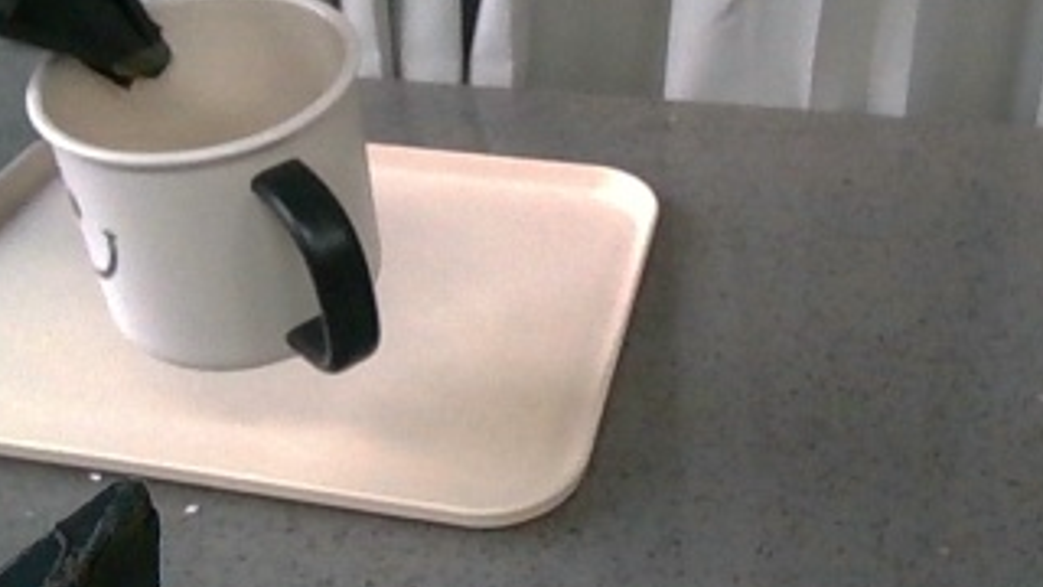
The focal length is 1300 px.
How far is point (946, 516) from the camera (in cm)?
42.8
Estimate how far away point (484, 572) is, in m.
0.41
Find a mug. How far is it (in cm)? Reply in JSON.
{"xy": [216, 177], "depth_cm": 36.9}
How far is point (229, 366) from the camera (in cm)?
42.2
